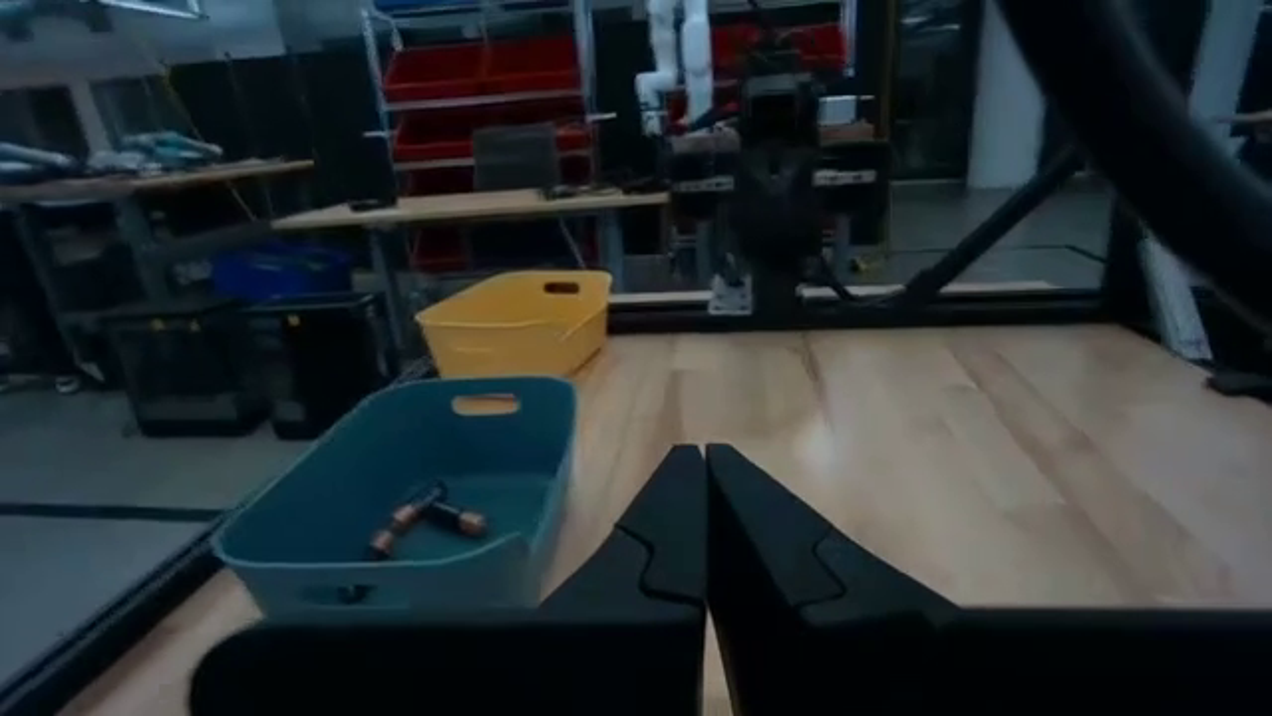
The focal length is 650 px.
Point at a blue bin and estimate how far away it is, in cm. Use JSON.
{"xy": [267, 271], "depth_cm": 307.1}
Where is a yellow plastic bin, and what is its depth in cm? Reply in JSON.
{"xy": [519, 327], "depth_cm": 56.6}
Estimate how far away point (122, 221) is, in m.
2.888
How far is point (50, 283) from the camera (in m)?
2.961
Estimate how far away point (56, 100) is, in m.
3.966
